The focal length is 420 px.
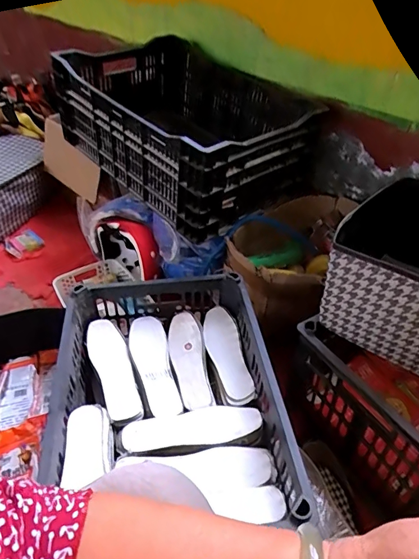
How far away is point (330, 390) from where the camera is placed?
2.562ft

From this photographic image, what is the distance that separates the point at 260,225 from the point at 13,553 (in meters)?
0.90

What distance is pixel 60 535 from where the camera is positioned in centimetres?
25.7

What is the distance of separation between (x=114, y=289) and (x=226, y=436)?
1.182 ft

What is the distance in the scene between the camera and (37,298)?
123.9 centimetres

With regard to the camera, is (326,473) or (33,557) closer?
(33,557)

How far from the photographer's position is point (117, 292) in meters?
0.85

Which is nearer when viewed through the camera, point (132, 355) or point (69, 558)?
point (69, 558)

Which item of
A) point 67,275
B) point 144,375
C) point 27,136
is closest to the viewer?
point 144,375

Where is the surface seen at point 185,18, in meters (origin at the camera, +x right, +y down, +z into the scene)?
(-0.060, -0.635, 1.027)

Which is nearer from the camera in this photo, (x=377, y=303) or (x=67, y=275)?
(x=377, y=303)

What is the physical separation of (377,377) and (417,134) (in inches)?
21.15

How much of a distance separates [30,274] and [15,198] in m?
0.28

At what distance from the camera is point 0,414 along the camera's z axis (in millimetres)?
892

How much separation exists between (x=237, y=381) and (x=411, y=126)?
66.9 centimetres

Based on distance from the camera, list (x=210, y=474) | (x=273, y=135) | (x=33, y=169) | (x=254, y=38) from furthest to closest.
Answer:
(x=33, y=169)
(x=254, y=38)
(x=273, y=135)
(x=210, y=474)

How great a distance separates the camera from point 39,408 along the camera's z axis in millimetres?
896

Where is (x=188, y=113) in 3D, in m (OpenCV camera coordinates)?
(-0.065, -0.511, 1.296)

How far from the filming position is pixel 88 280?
1.19 m

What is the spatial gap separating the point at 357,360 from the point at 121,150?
0.72 meters

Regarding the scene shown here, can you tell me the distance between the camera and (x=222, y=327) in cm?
86.4

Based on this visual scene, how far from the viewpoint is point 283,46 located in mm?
1012

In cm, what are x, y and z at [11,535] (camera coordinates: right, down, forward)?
(-11.4, 14.7, 24.2)
